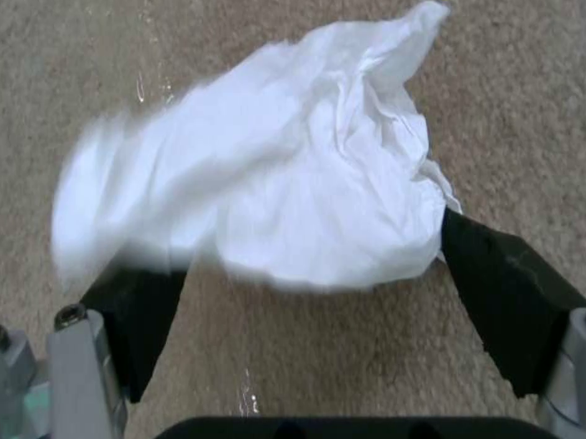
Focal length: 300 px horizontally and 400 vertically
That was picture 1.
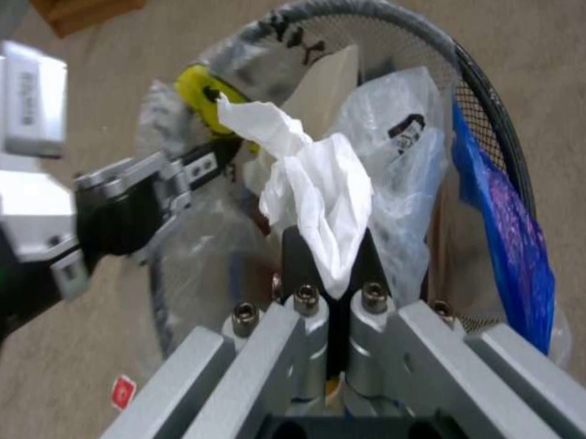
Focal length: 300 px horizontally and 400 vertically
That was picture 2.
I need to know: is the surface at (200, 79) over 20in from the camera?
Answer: no
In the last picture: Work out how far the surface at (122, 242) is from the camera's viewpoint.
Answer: 7.3in
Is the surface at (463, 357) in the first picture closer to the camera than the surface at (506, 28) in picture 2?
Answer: yes
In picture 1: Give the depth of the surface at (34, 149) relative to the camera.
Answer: 7.2in
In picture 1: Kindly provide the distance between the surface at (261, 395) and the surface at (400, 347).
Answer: 2.4in
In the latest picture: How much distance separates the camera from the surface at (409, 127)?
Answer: 7.6in
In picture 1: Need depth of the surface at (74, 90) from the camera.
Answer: 7.1in
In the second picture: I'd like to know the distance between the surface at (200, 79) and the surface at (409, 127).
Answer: 6.1in
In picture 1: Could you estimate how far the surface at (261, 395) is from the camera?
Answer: 5.1in
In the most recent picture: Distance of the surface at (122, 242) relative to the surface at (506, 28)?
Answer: 31.2in
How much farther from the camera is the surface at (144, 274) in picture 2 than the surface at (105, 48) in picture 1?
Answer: 1.9in
